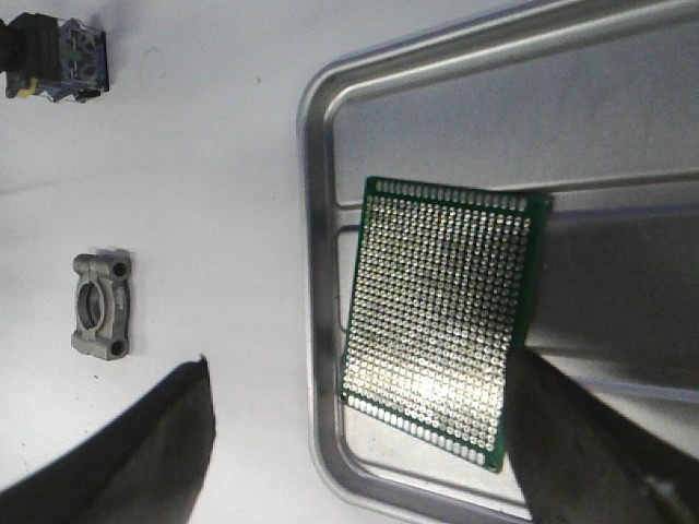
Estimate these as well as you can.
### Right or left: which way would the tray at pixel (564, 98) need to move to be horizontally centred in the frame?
Left.

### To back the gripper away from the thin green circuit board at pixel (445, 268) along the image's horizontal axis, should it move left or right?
Left.

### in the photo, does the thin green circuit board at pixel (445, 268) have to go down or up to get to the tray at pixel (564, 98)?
Up.

